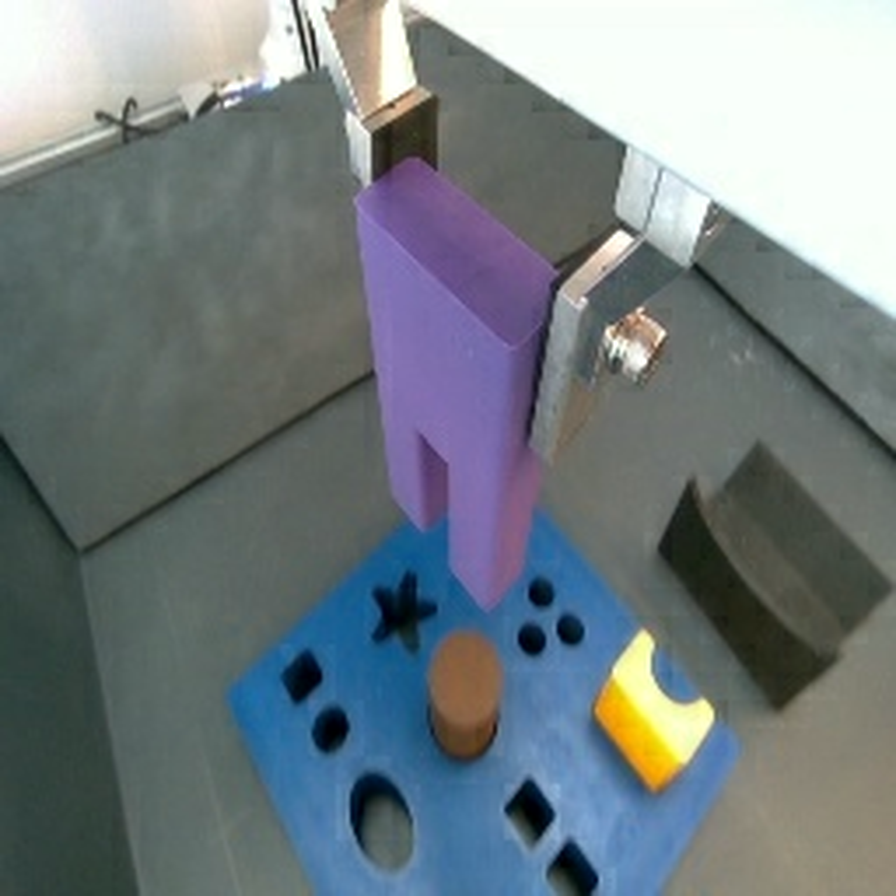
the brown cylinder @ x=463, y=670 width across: 4 centimetres
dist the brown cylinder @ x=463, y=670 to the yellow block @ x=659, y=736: 11 centimetres
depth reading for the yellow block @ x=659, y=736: 29 centimetres
